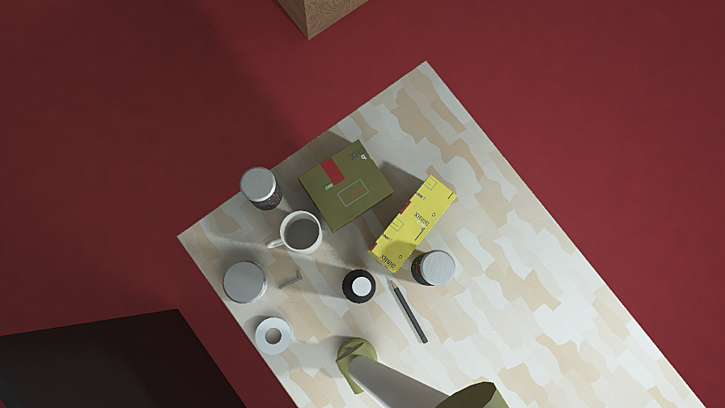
The segment joining the mug at 298,233 and the pencil at 409,312 has a length of 0.28 metres.
Between the can at 244,282 and pixel 641,154, the lens is nearest to the can at 244,282.
From where the picture was taken, the box at 412,224 is about 0.97 metres away.
From where the picture was taken, the pencil at 409,312 is about 1.00 metres away.
The z-distance from the camera to pixel 723,121 is 2.08 metres.
The camera's distance to pixel 266,162 comes out to 1.95 metres.
